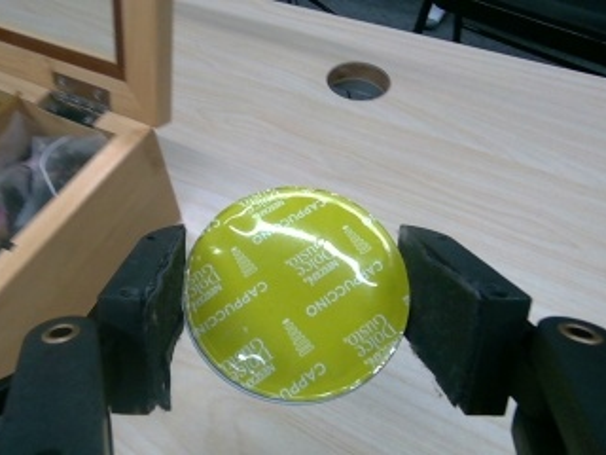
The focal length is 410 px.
[request] Please check if the yellow-lidded cappuccino capsule's width goes beyond 4 inches. Return a boolean.
[reply] false
[request] The yellow-lidded cappuccino capsule at (296, 296) from the box at (25, 78), distance?
[reply] 8.4 inches
[request] Please tell me the depth of the box as seen from the camera.
[reply] 8.7 inches
